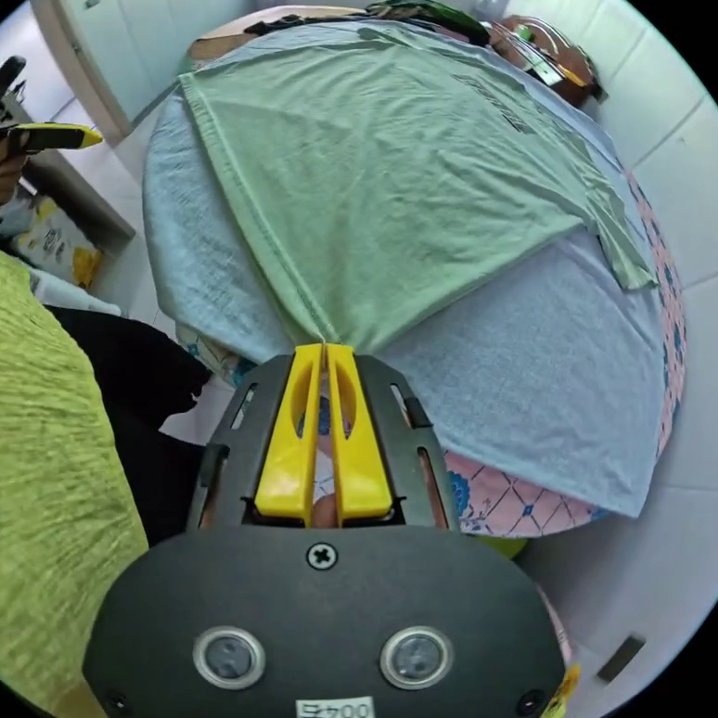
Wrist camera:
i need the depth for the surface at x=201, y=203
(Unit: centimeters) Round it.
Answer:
21
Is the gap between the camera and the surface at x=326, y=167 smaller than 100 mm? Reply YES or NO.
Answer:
NO
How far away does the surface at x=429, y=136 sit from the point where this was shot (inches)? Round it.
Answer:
10
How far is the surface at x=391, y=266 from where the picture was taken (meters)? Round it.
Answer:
0.22
